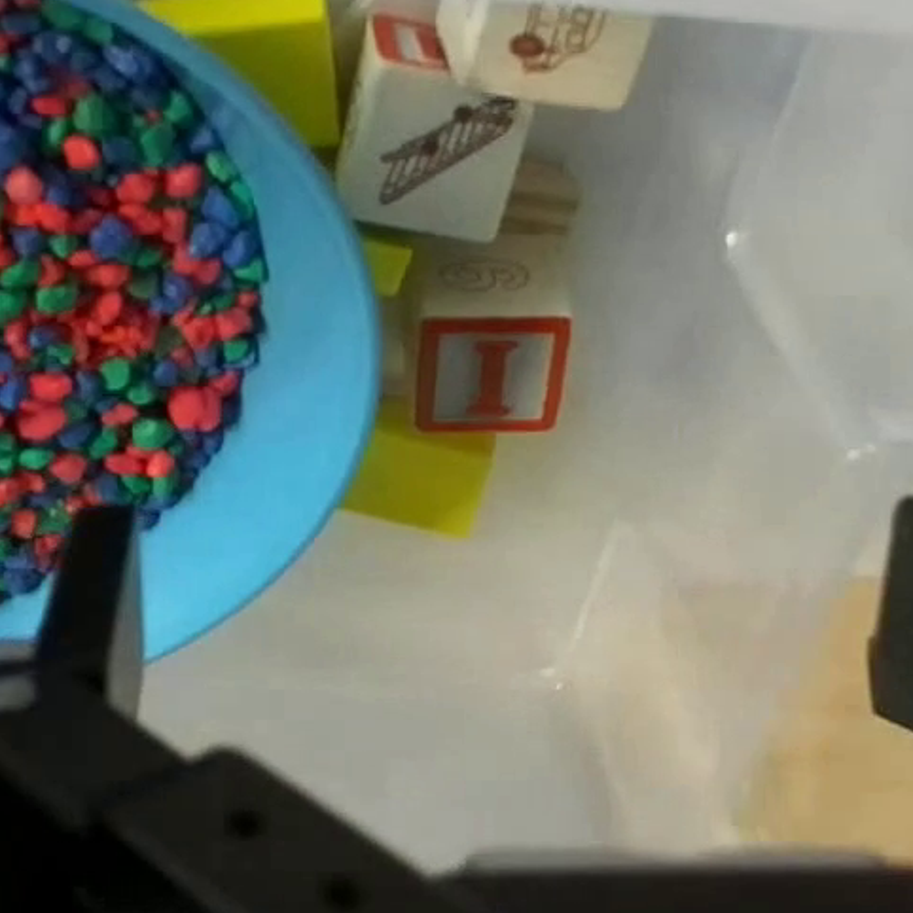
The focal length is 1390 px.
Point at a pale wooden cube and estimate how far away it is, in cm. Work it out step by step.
Location: (434, 131)
Endpoints: (350, 112), (522, 149)
Apparent size = sqrt((522 - 350)^2 + (149 - 112)^2) = 176 px
Physical size ≈ 3.2 cm
Depth = focal length * physical size / apparent size = 1390 * 3.2 / 176 = 25.3 cm
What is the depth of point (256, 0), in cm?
26.1
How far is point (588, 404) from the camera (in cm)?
34.3
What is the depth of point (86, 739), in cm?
10.8
